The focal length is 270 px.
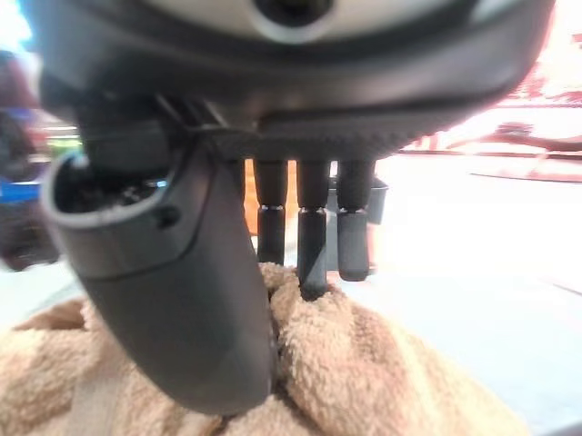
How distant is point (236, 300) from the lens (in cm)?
6.1

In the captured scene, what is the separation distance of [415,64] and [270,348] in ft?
0.238

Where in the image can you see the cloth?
(364, 382)

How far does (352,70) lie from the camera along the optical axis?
4.4 cm

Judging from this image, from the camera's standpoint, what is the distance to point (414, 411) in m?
0.076

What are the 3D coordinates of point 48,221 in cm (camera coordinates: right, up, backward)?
(-4.0, 0.1, -4.5)

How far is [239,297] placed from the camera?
0.062 metres

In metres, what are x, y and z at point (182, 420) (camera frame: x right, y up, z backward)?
(-0.034, -0.060, -0.085)

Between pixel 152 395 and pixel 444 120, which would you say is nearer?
pixel 444 120

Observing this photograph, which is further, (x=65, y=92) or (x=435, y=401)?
(x=435, y=401)

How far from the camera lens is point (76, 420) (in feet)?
0.266

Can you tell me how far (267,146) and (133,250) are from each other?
37 mm

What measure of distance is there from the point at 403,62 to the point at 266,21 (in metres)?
0.022

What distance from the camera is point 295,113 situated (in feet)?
0.170

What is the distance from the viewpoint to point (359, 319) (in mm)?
89

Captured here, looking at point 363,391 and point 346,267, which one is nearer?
point 363,391

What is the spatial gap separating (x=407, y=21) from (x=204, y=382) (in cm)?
8.1

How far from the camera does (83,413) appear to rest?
0.082 m
